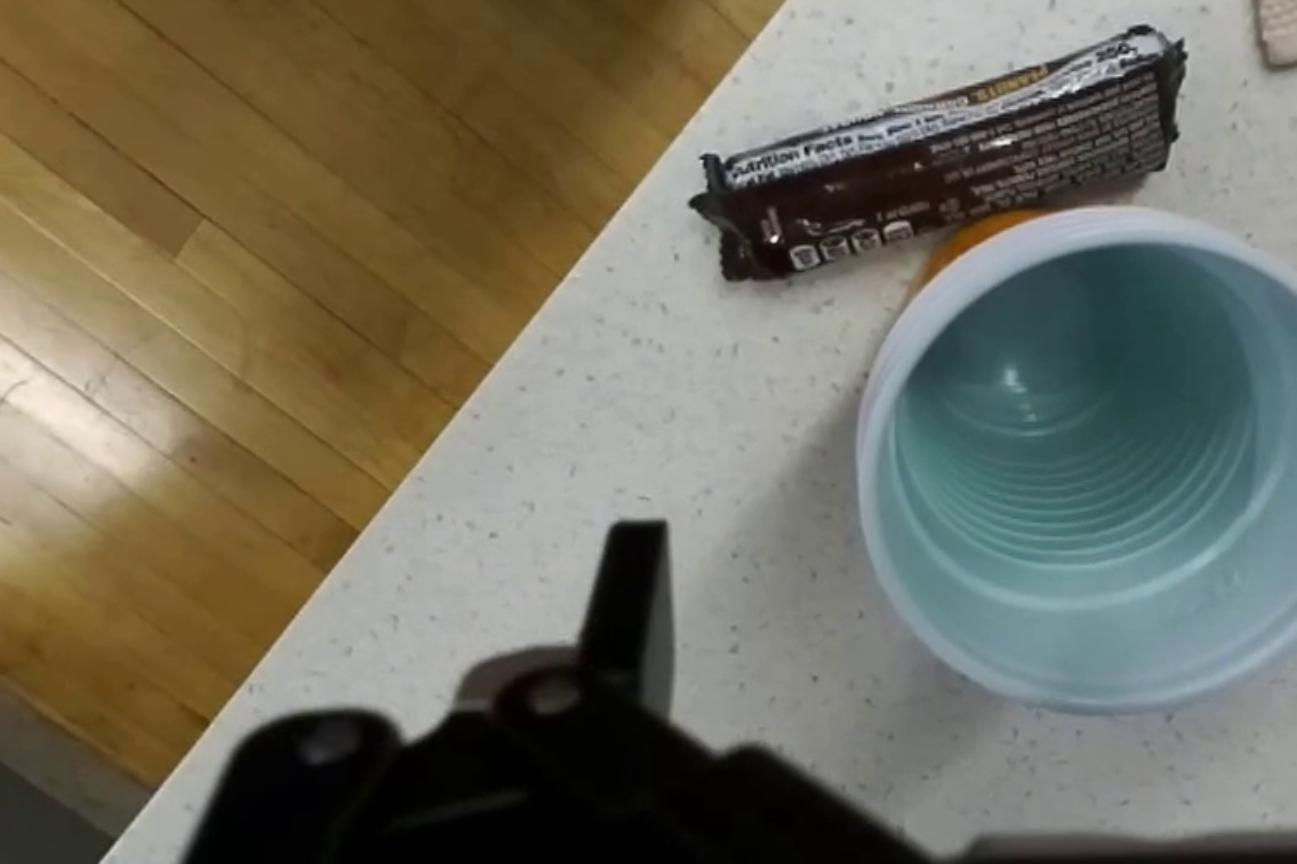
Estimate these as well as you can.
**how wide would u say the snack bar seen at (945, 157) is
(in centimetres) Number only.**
3.3

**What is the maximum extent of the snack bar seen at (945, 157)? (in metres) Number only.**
0.122

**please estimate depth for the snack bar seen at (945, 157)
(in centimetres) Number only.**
31.9

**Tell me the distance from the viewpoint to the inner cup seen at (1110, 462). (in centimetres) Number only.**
32.4

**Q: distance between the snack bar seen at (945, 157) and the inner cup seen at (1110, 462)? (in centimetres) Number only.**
8.8

